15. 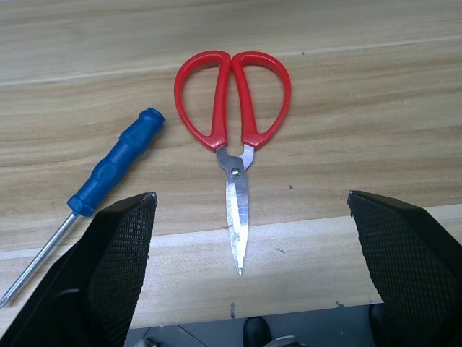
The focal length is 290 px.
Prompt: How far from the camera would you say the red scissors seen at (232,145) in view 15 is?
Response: 21.6 centimetres

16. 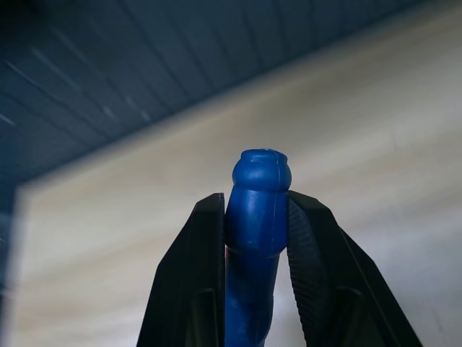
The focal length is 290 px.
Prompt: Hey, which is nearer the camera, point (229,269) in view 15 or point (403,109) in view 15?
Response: point (229,269) in view 15

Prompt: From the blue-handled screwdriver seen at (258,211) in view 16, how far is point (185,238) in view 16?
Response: 2.6 centimetres

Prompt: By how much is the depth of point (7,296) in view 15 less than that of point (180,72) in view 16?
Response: 8.8 centimetres

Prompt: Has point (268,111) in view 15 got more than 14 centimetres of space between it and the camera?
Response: yes

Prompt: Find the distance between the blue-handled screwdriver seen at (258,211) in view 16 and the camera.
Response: 8.8 centimetres

